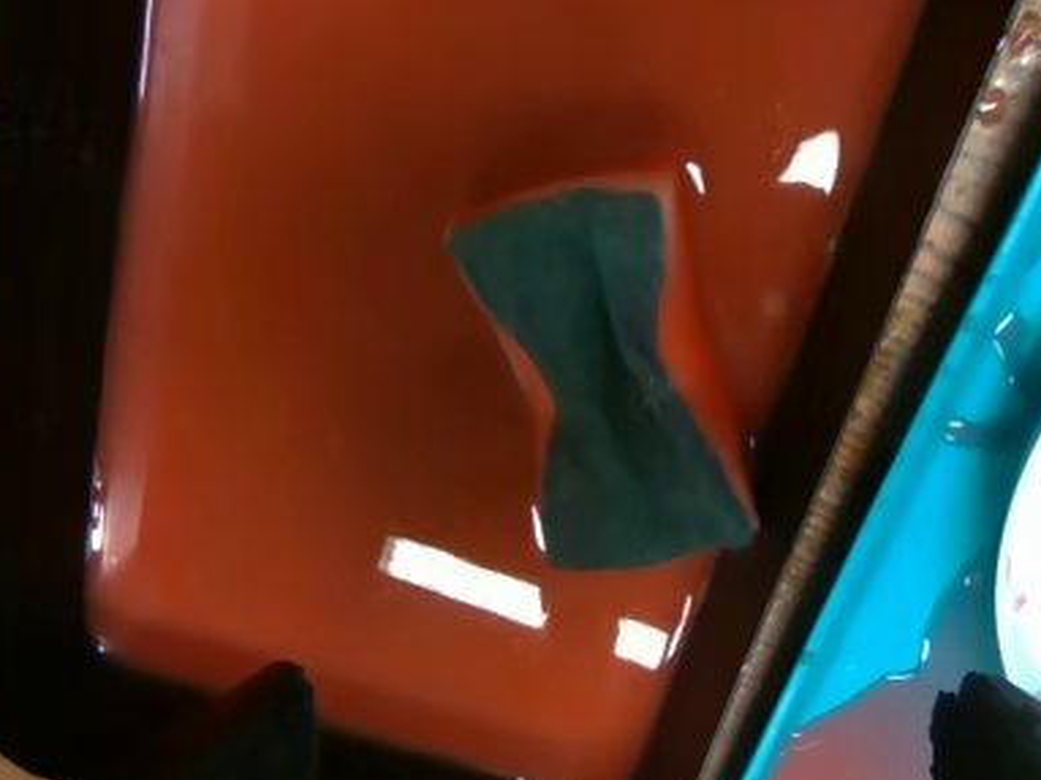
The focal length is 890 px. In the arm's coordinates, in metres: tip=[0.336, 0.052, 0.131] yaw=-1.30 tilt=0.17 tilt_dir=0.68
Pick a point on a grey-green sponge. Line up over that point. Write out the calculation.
Grey-green sponge: pixel (604, 398)
Where the gripper would land: (659, 406)
Offset right in the image ≈ -0.012 m
Offset up in the image ≈ 0.000 m
Image right, in the arm's axes = (cos(yaw), sin(yaw)) = (cos(-1.30), sin(-1.30)) = (0.267, -0.964)
Image up, in the arm's axes = (-sin(yaw), cos(yaw)) = (0.964, 0.267)
Move = offset right × image right + offset up × image up = -0.012 × (0.267, -0.964) + 0.000 × (0.964, 0.267) = (-0.003, 0.012) m
New position = tip + move = (0.336, 0.052) + (-0.003, 0.012) = (0.333, 0.064) m
Length of the move = √((-0.003)² + 0.012²) = 0.012 m
Lined up to begin with (within 0.02 m)? 0.012 < 0.02, so yes
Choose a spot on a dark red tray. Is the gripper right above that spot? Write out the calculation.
Dark red tray: pixel (303, 180)
Where the gripper would land: (659, 406)
Offset right in the image ≈ -0.089 m
Offset up in the image ≈ 0.045 m
Image right, in the arm's axes = (cos(yaw), sin(yaw)) = (cos(-1.30), sin(-1.30)) = (0.267, -0.964)
Image up, in the arm's axes = (-sin(yaw), cos(yaw)) = (0.964, 0.267)
Move = offset right × image right + offset up × image up = -0.089 × (0.267, -0.964) + 0.045 × (0.964, 0.267) = (0.020, 0.098) m
New position = tip + move = (0.336, 0.052) + (0.020, 0.098) = (0.356, 0.150) m
Length of the move = √(0.020² + 0.098²) = 0.100 m
Lined up (within 0.02 m)? 0.100 ≥ 0.02, so no
